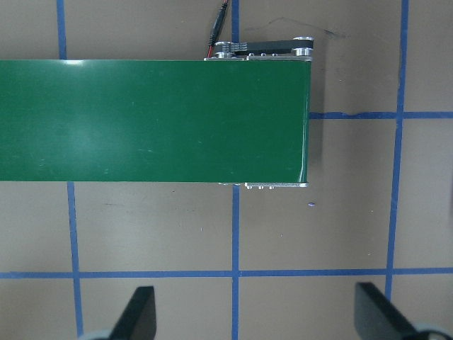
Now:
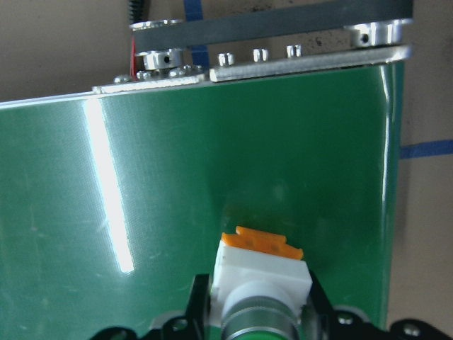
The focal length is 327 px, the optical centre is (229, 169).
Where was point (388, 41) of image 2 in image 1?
[305, 54]
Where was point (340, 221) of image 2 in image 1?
[288, 119]
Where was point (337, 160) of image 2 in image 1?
[288, 94]
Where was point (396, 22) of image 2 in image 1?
[307, 48]
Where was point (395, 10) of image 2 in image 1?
[307, 45]
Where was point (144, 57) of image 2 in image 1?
[219, 54]
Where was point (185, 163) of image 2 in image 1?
[232, 89]
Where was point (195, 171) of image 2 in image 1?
[235, 92]
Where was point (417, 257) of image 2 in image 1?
[328, 172]
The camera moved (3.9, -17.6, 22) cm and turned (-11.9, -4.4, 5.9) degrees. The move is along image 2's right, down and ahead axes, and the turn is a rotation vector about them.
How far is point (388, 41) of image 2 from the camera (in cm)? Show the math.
In image 1: (305, 54)
Lens distortion: small
With the camera's turn undone = (305, 54) rotated by (11.9, 4.4, -5.9) degrees = (324, -43)
Shift in y = -43 - 41 = -84 px
Pixels from centre = -43 - 169 = -212 px
Depth = (focal length * move down - pixels from centre * move ahead) / shift = (327 * (-17.6) - (-212) * 22) / (-84) = (-5755.2 - (-4664)) / (-84) = -1091.2 / (-84) = 13.0 cm
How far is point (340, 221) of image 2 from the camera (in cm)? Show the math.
In image 1: (288, 119)
Lens distortion: small
With the camera's turn undone = (288, 119) rotated by (11.9, 4.4, -5.9) degrees = (309, 37)
Shift in y = 37 - 221 = -184 px
Pixels from centre = 37 - 169 = -132 px
Depth = (focal length * move down - pixels from centre * move ahead) / shift = (327 * (-17.6) - (-132) * 22) / (-184) = (-5755.2 - (-2904)) / (-184) = -2851.2 / (-184) = 15.5 cm
